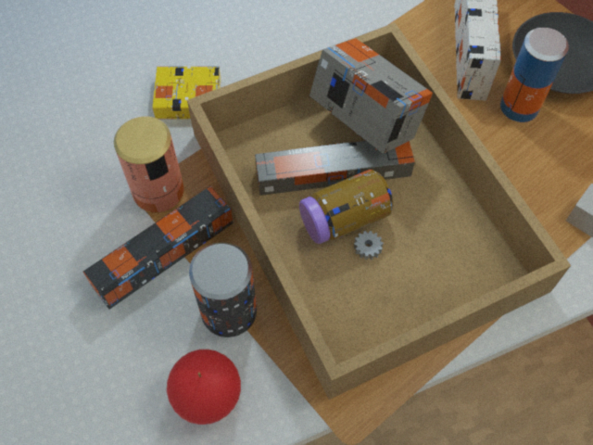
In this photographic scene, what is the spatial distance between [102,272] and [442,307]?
0.40 metres

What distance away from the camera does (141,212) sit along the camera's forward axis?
0.95 metres

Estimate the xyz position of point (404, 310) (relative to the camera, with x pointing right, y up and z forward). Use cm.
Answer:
(12.8, -10.4, 88.7)

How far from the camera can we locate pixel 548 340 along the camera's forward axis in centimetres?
172.7

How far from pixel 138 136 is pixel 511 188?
440 millimetres

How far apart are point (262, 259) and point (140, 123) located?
21.2cm

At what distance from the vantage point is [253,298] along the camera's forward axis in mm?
830

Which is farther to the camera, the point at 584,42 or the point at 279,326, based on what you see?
the point at 584,42

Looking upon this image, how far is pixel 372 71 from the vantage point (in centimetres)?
91.6

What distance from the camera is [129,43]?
1.09m

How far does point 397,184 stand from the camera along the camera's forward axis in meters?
0.97

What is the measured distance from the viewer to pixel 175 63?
107.1 cm

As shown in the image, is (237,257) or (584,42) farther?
(584,42)

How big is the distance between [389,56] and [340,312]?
1.232 feet

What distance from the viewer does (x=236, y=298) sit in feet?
2.55

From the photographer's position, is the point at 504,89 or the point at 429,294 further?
the point at 504,89

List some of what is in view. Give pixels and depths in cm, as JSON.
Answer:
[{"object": "gear", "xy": [365, 249], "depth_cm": 91.2}]

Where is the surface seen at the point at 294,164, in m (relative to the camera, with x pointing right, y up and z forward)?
(-0.003, 0.073, 0.942)
